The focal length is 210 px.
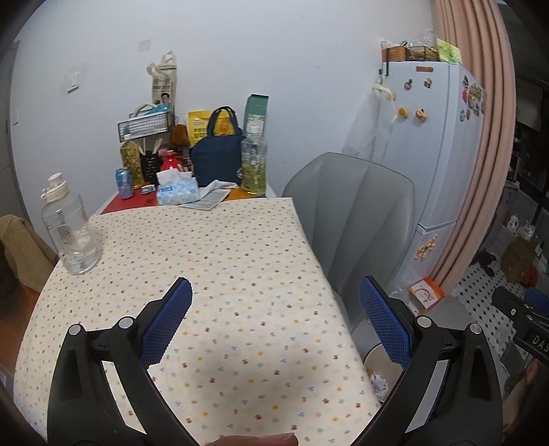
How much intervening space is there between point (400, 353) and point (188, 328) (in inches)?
12.34

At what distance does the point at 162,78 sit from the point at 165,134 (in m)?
0.271

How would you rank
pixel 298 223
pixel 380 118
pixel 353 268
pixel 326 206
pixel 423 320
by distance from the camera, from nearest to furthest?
pixel 423 320, pixel 298 223, pixel 353 268, pixel 326 206, pixel 380 118

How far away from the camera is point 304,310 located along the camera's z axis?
33.3cm

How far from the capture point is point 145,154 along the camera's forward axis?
0.771m

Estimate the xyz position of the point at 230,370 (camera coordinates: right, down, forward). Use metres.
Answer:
(-0.060, 0.207, 0.232)

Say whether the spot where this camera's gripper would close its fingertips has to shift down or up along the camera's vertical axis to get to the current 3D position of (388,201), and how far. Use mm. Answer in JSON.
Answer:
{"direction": "up", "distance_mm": 90}

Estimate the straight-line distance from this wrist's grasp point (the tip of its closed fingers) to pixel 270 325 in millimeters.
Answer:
219

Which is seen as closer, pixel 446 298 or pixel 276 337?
pixel 276 337

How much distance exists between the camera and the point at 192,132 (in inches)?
30.97

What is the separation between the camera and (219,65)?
78.9 centimetres

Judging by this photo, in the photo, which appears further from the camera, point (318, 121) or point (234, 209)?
point (318, 121)

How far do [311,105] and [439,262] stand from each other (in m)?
1.352

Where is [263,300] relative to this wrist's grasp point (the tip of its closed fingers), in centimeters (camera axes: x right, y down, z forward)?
(-1.8, 10.5, 21.9)

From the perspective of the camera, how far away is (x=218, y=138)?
0.696 metres

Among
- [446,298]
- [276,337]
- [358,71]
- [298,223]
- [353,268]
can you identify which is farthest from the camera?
[446,298]

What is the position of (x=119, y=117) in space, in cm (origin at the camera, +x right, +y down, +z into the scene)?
(-77.8, -51.5, 76.1)

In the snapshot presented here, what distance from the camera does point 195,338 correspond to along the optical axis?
27.1 centimetres

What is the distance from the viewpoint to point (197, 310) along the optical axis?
0.316 meters

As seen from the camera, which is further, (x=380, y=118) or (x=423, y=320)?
(x=380, y=118)

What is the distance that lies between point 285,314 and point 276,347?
6.6cm

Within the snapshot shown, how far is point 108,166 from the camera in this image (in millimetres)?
862

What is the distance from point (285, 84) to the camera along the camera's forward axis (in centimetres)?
91.5

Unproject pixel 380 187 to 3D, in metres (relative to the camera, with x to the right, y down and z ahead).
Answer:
(0.332, -0.103, 0.600)

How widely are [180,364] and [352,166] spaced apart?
0.729m

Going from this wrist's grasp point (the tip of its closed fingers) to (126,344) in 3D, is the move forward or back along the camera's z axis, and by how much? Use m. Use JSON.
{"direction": "back", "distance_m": 0.080}

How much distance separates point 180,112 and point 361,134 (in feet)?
3.265
